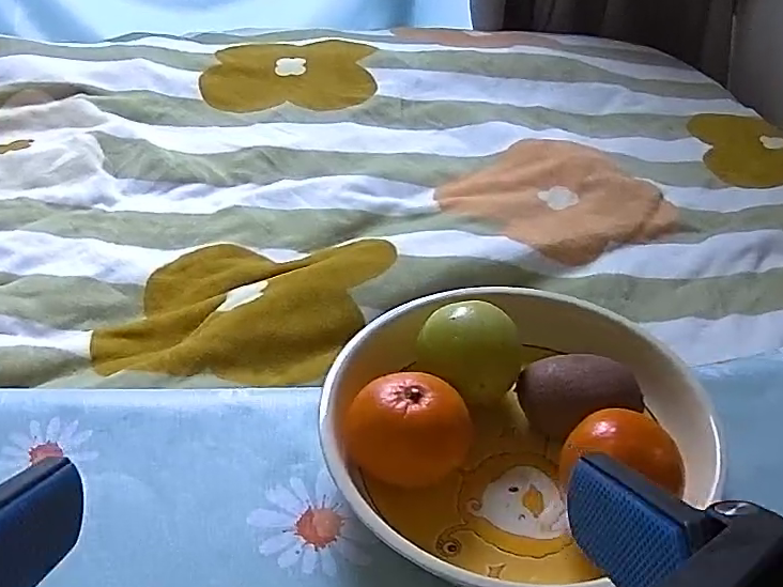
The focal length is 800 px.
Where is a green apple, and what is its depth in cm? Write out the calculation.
Location: (471, 345)
Endpoints: (429, 317), (516, 378)
Apparent size = √((516 − 429)² + (378 − 317)²) = 106 px
Real size ≈ 5.4 cm
Depth = focal length × real size / apparent size = 800 × 5.4 / 106 = 40.8 cm
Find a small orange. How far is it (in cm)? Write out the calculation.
Location: (404, 422)
Endpoints: (351, 458), (463, 401)
Apparent size = √((463 − 351)² + (458 − 401)²) = 126 px
Real size ≈ 5.9 cm
Depth = focal length × real size / apparent size = 800 × 5.9 / 126 = 37.5 cm
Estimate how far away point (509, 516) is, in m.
0.362
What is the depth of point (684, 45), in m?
1.499
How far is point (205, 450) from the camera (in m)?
0.402
